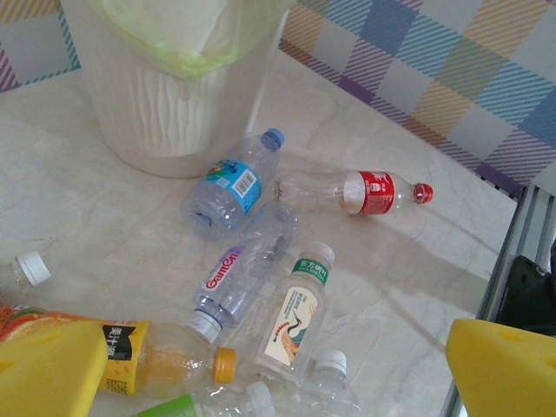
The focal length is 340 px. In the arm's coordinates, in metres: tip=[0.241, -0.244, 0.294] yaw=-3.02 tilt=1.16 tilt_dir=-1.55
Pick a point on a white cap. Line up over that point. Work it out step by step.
White cap: at (31, 264)
Spot straight below the gripper: below the image
Gap right in the image ≈ -0.179 m
Gap up in the image ≈ 0.131 m
Image right, in the arm's axes = (cos(yaw), sin(yaw)) = (cos(-3.02), sin(-3.02)) = (-0.993, -0.121)
Image up, in the arm's axes = (-sin(yaw), cos(yaw)) = (0.121, -0.993)
Move = gap right × image right + gap up × image up = -0.179 × (-0.993, -0.121) + 0.131 × (0.121, -0.993) = (0.194, -0.108) m
New position = tip + move = (0.241, -0.244) + (0.194, -0.108) = (0.435, -0.352) m
Length of the move = √(0.194² + (-0.108)²) = 0.222 m
Lined up already (within 0.02 m)? 0.222 ≥ 0.02, so no
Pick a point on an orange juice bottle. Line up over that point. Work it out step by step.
Orange juice bottle: at (157, 360)
Spot straight below the gripper: below the image
Gap right in the image ≈ -0.051 m
Gap up in the image ≈ 0.054 m
Image right, in the arm's axes = (cos(yaw), sin(yaw)) = (cos(-3.02), sin(-3.02)) = (-0.993, -0.121)
Image up, in the arm's axes = (-sin(yaw), cos(yaw)) = (0.121, -0.993)
Move = gap right × image right + gap up × image up = -0.051 × (-0.993, -0.121) + 0.054 × (0.121, -0.993) = (0.057, -0.047) m
New position = tip + move = (0.241, -0.244) + (0.057, -0.047) = (0.298, -0.291) m
Length of the move = √(0.057² + (-0.047)²) = 0.074 m
Lined up already (within 0.02 m)? 0.074 ≥ 0.02, so no
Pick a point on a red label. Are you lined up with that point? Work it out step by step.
Red label: at (379, 182)
Spot straight below the gripper: below the image
Gap right in the image ≈ 0.193 m
Gap up in the image ≈ 0.292 m
Image right, in the arm's axes = (cos(yaw), sin(yaw)) = (cos(-3.02), sin(-3.02)) = (-0.993, -0.121)
Image up, in the arm's axes = (-sin(yaw), cos(yaw)) = (0.121, -0.993)
Move = gap right × image right + gap up × image up = 0.193 × (-0.993, -0.121) + 0.292 × (0.121, -0.993) = (-0.156, -0.313) m
New position = tip + move = (0.241, -0.244) + (-0.156, -0.313) = (0.085, -0.557) m
Length of the move = √((-0.156)² + (-0.313)²) = 0.350 m
Lined up (within 0.02 m)? 0.350 ≥ 0.02, so no
